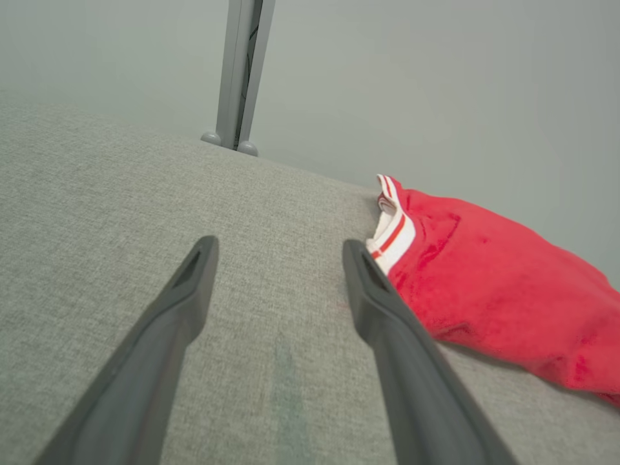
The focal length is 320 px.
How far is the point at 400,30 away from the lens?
1.488 feet

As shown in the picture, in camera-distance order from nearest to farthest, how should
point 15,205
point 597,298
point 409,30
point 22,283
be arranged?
point 22,283 → point 15,205 → point 597,298 → point 409,30

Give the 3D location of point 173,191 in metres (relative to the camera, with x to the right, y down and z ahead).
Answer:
(-0.093, -0.028, 0.207)

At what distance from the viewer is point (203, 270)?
8.8 centimetres

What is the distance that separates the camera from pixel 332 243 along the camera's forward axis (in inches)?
8.49

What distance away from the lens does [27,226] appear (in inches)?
5.79

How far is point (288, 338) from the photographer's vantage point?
14.7 cm

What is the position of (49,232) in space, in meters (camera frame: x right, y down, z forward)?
(-0.133, 0.000, 0.148)

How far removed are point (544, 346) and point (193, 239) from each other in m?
0.196

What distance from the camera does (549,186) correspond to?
22.29 inches

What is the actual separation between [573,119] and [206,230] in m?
0.587

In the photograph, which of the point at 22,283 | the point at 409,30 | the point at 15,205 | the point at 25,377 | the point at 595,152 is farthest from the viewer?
the point at 595,152

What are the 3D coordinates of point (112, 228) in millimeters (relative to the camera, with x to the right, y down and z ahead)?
(-109, -2, 164)

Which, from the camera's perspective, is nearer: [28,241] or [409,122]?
[28,241]

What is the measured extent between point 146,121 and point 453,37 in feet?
1.721

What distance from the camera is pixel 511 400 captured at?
16.3cm

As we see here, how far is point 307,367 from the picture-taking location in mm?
140

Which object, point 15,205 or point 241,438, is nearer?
point 241,438

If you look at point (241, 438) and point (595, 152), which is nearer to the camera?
point (241, 438)

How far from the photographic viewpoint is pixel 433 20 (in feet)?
1.453

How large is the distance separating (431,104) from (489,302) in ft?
1.383

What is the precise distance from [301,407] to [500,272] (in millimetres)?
142

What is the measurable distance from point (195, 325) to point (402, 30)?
0.512 metres
